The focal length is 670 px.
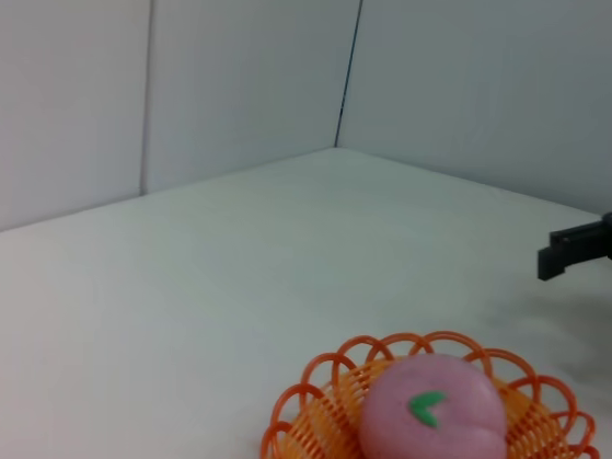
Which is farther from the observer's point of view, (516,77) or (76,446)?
(516,77)

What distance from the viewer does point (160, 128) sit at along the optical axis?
611 mm

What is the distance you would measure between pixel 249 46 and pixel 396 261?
0.281 meters

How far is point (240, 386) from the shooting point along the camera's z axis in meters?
0.357

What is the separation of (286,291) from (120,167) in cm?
21.0

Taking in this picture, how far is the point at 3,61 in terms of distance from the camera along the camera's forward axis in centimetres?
46.2

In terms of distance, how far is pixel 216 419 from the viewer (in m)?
0.328

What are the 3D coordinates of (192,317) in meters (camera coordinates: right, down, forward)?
(-0.072, 0.056, 0.420)

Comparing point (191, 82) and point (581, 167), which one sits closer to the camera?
point (191, 82)

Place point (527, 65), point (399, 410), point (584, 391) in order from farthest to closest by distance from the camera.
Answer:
point (527, 65)
point (584, 391)
point (399, 410)

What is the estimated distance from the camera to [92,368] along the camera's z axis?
1.158 ft

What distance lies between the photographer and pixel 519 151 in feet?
2.694

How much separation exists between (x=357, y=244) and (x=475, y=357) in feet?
0.790

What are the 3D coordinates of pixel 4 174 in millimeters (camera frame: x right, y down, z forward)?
(-222, -40, 489)

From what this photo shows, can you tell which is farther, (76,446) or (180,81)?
(180,81)

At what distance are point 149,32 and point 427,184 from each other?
387 mm

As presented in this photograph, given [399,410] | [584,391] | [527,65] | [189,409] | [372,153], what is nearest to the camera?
[399,410]

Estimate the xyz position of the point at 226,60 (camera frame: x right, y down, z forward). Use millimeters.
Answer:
(-79, -166, 659)

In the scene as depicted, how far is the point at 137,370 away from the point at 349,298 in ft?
0.576

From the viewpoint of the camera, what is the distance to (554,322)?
0.491 m

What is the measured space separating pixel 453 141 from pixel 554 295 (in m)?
0.348

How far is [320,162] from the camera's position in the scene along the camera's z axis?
2.761 ft

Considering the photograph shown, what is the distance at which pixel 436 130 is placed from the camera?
85.3cm
